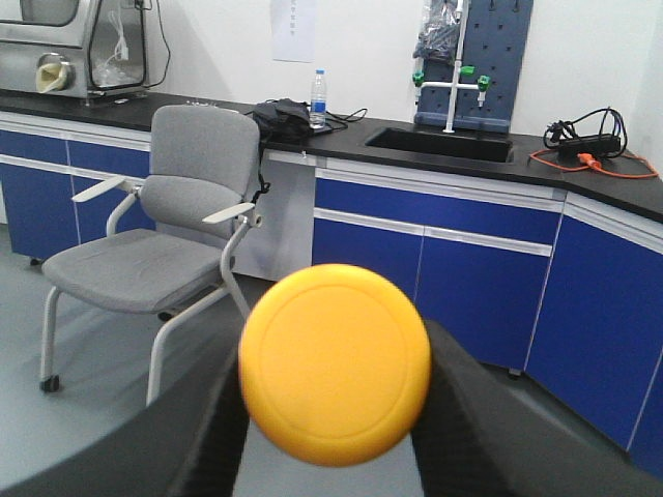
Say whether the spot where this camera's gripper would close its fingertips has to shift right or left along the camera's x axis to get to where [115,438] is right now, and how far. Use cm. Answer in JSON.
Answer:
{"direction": "left", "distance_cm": 3.0}

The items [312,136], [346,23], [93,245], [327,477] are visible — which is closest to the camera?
[327,477]

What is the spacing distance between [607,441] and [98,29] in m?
2.46

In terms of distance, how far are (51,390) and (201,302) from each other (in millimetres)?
601

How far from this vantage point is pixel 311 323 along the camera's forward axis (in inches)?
3.68

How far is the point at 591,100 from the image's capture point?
211.2 cm

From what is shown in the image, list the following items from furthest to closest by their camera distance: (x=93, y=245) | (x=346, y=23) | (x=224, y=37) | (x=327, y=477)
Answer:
1. (x=224, y=37)
2. (x=346, y=23)
3. (x=93, y=245)
4. (x=327, y=477)

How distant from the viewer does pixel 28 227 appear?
2346 mm

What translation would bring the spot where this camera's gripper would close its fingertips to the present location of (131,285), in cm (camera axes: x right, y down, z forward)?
(-56.7, 12.2, 134.2)

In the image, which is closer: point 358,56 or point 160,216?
point 160,216

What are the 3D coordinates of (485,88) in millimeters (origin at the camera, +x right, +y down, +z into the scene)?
(588, -548, 1972)

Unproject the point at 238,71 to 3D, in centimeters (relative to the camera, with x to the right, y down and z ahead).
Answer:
(-45.7, -79.2, 254.9)

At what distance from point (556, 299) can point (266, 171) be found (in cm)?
118.6

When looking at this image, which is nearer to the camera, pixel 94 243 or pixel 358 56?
pixel 94 243

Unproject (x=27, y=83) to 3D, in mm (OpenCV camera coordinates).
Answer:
(-1316, -644, 2244)

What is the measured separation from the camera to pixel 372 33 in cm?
226.3

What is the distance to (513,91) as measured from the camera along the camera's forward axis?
2131 millimetres

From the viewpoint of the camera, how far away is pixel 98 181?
2.11 meters

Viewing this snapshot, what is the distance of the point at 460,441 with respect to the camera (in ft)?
0.26

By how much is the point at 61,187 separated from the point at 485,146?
1747 mm

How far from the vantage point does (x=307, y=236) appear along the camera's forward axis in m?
2.17

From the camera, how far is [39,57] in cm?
217.5

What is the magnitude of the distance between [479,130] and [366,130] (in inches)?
19.68

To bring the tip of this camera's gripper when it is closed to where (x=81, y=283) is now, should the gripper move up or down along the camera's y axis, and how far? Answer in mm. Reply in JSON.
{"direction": "down", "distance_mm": 116}

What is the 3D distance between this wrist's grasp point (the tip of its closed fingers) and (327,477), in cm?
142.9

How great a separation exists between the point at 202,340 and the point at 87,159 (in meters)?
0.87
